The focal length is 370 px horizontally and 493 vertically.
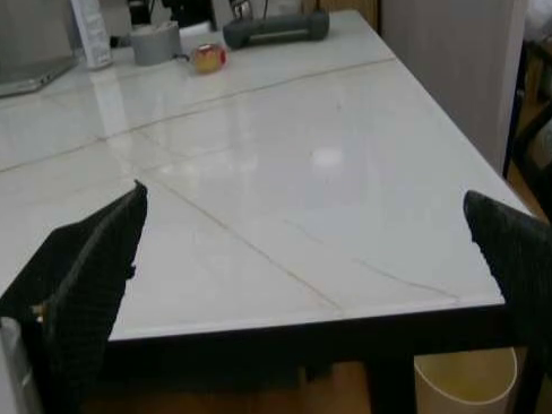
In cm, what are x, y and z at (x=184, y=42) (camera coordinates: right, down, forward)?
(-22.0, -29.8, 86.5)

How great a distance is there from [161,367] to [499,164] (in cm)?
77.9

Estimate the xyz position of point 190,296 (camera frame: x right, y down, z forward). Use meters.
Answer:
(-0.059, 0.046, 0.253)

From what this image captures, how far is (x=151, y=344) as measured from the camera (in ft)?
0.77

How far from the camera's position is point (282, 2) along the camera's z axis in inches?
93.58

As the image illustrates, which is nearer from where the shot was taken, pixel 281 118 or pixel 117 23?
pixel 281 118

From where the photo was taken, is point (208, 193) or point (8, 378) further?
point (208, 193)

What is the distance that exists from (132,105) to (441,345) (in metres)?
0.51

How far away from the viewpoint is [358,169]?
1.131 feet

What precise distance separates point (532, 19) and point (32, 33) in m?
2.86

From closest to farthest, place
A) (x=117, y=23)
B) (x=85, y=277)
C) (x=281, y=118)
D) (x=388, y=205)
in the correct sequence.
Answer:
1. (x=85, y=277)
2. (x=388, y=205)
3. (x=281, y=118)
4. (x=117, y=23)

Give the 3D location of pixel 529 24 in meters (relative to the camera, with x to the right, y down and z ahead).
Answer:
(0.517, -0.279, 0.742)

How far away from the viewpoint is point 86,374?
0.08 metres

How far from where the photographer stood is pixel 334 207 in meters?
0.31

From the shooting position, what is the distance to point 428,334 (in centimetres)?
23.0

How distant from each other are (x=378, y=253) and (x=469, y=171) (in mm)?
121

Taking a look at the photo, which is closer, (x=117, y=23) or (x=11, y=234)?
(x=11, y=234)

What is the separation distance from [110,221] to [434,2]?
996 mm

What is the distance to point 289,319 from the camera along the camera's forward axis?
229 mm

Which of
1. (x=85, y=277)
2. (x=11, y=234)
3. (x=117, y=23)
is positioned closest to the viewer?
(x=85, y=277)

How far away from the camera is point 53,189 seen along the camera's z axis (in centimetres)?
39.7

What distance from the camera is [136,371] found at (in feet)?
0.80

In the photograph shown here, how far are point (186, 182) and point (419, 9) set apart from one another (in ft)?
2.84
